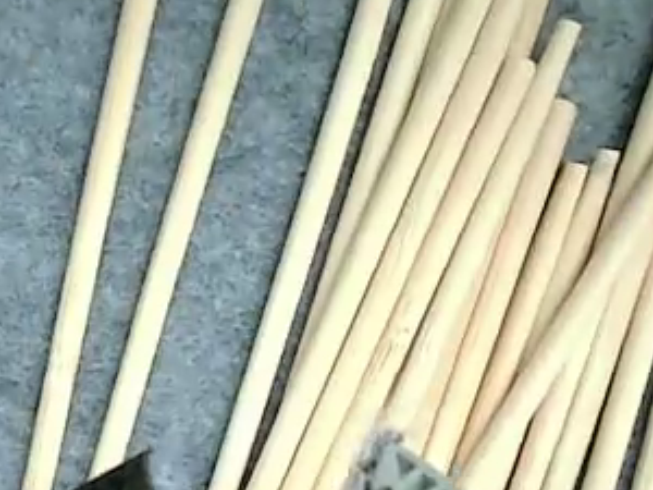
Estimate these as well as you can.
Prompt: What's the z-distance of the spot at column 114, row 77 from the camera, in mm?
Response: 168

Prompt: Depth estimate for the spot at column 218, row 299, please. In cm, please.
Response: 18.0

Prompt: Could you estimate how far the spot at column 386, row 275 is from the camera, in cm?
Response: 17.6

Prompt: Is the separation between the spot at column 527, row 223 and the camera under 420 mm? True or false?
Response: true

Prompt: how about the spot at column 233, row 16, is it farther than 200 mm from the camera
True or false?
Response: false

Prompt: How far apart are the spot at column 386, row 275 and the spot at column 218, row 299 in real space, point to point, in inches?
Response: 1.2

